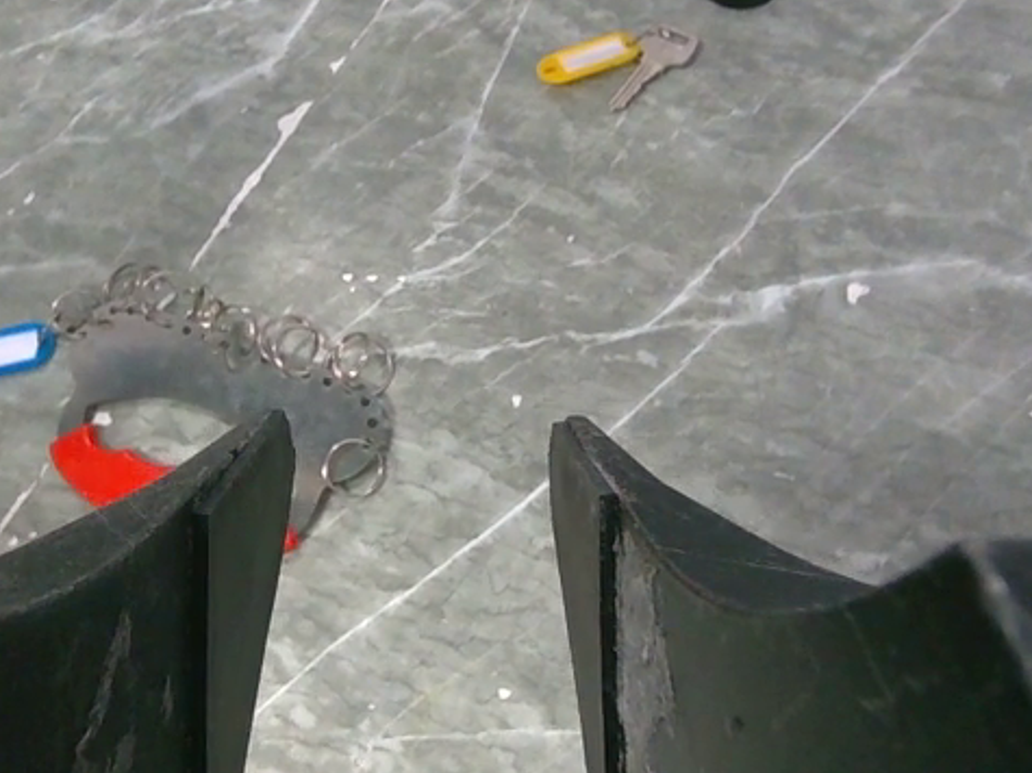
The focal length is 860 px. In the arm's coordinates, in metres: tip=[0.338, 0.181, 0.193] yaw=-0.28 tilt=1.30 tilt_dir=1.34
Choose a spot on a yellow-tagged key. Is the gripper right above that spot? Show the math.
Yellow-tagged key: at (598, 55)
Going straight down, the gripper lands at: (526, 567)
Offset right in the image ~ 0.041 m
Offset up in the image ~ 0.225 m
Image right, in the arm's axes = (cos(yaw), sin(yaw)) = (cos(-0.28), sin(-0.28)) = (0.961, -0.276)
Image up, in the arm's axes = (-sin(yaw), cos(yaw)) = (0.276, 0.961)
Move = offset right * image right + offset up * image up = 0.041 * (0.961, -0.276) + 0.225 * (0.276, 0.961) = (0.102, 0.205) m
New position = tip + move = (0.338, 0.181) + (0.102, 0.205) = (0.440, 0.386) m
Length of the move = sqrt(0.102**2 + 0.205**2) = 0.229 m
Lined up (within 0.02 m)? 0.229 >= 0.02, so no
